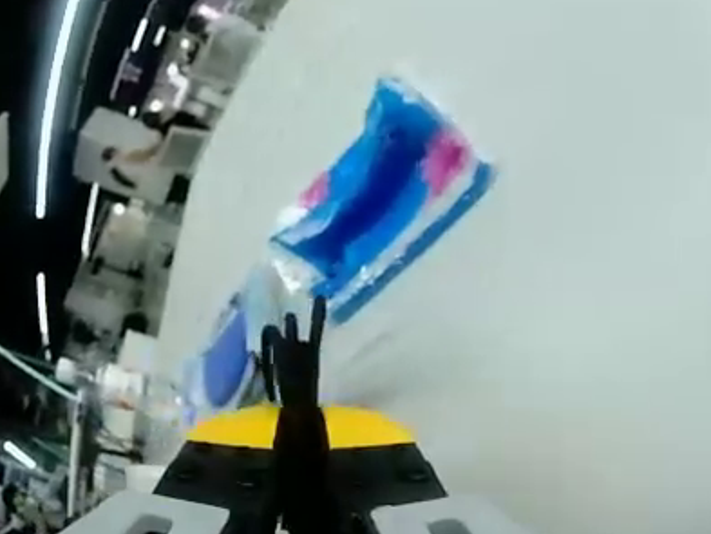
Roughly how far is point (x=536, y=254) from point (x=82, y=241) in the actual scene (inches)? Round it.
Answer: Approximately 218 inches.
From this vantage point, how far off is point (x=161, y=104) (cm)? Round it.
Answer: 298 centimetres, roughly.
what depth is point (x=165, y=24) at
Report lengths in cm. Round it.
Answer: Roughly 244 centimetres.
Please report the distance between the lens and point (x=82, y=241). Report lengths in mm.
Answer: It's about 4214 millimetres away.
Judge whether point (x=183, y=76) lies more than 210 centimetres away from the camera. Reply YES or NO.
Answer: YES
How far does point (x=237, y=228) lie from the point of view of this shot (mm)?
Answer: Maybe 468 millimetres.
